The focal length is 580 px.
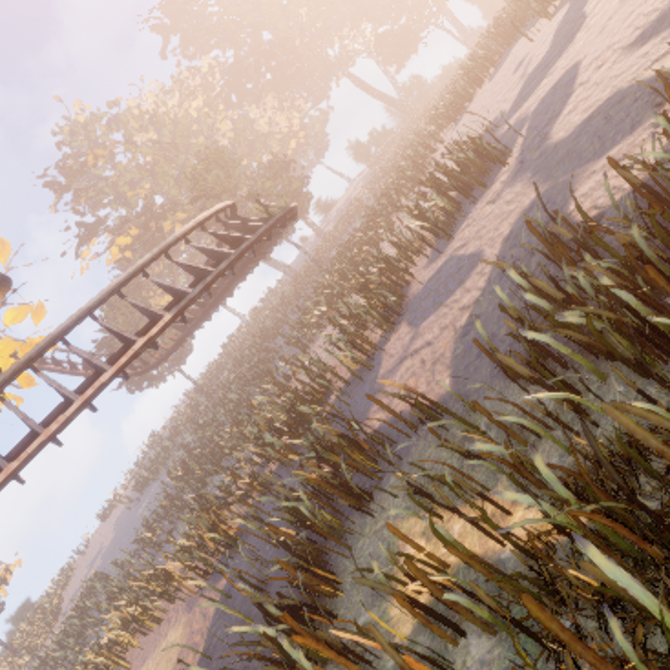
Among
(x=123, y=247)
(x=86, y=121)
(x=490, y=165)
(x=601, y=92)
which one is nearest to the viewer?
(x=601, y=92)

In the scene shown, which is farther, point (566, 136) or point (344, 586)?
point (566, 136)

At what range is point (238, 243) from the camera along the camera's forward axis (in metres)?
17.1

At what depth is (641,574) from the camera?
4.01 meters

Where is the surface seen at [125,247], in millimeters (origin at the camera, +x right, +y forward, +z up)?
(-18005, 50506, 7713)

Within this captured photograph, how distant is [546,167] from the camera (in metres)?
11.0

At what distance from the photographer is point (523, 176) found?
1177 cm

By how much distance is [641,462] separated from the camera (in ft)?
14.1

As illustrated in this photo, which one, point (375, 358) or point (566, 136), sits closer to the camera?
point (566, 136)

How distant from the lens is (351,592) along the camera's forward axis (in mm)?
8326

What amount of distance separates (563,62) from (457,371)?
389 inches

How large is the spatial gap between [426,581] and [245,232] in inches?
560

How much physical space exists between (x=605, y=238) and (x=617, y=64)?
5.12 m

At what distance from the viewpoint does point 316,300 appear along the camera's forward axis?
30.3 metres

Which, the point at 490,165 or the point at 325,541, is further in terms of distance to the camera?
the point at 490,165

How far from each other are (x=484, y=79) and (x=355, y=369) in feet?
61.7

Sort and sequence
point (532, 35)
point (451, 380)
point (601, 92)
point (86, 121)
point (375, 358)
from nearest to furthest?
point (451, 380)
point (601, 92)
point (375, 358)
point (532, 35)
point (86, 121)

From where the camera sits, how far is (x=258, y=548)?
44.2 feet

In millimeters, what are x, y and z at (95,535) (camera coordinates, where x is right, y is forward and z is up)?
(-23283, 59273, -19397)

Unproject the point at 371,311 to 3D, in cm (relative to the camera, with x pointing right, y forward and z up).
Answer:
(89, 1396, 61)

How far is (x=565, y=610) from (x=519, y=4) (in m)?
25.6

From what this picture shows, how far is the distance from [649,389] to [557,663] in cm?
253

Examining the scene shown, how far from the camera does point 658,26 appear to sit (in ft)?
33.6
